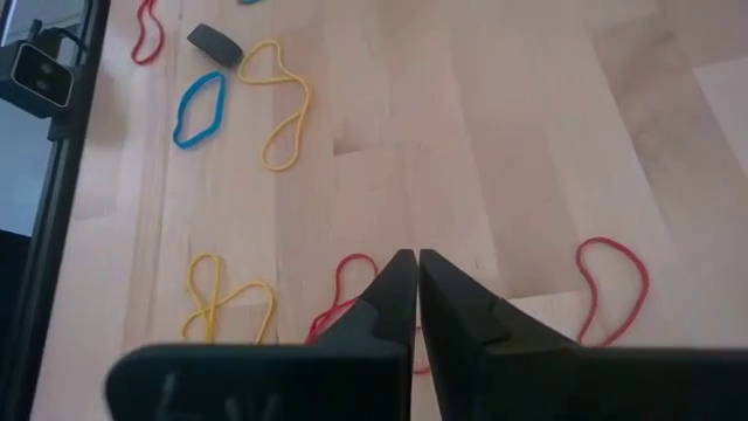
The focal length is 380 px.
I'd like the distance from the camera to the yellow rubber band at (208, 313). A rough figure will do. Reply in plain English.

Depth: 250 mm.

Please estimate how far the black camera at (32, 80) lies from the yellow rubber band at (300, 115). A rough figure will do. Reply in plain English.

It comes to 233 mm.

